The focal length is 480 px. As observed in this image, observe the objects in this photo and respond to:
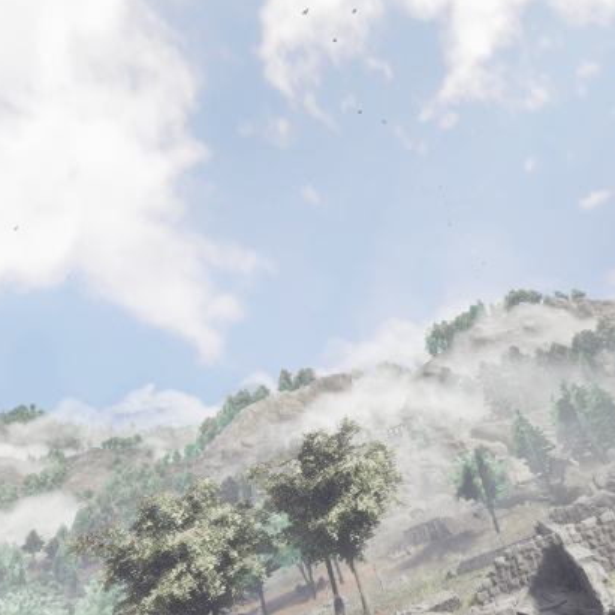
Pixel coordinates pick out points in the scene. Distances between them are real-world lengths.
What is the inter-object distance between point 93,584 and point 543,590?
207 ft

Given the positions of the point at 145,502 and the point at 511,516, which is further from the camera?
the point at 511,516

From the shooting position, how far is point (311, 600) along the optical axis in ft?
176

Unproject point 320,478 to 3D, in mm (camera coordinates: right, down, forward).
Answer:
(991, 9993, 26892)

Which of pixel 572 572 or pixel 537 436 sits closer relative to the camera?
pixel 572 572

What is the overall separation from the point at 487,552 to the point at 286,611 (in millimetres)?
33849

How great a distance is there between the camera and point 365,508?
84.5 feet

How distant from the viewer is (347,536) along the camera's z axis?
2754cm

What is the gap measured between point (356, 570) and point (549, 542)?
450 inches

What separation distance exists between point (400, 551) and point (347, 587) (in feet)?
25.3

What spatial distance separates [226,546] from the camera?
25.8m

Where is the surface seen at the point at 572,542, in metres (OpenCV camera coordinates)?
(11.73, 10.54, 19.03)

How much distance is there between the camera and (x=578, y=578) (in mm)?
18543

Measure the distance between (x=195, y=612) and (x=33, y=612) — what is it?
73439 mm

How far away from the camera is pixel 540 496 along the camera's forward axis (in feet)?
175

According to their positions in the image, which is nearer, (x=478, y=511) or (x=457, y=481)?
(x=457, y=481)

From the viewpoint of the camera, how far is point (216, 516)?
26.6 m

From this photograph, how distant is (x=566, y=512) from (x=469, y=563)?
739 cm

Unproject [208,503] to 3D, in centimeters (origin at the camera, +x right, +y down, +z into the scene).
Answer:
(-590, 1269, 3073)

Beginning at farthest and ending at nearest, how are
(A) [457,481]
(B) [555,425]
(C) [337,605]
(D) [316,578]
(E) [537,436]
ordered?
1. (B) [555,425]
2. (D) [316,578]
3. (E) [537,436]
4. (A) [457,481]
5. (C) [337,605]

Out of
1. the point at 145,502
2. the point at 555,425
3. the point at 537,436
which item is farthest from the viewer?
the point at 555,425

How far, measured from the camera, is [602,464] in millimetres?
49671

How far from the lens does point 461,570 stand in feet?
97.0
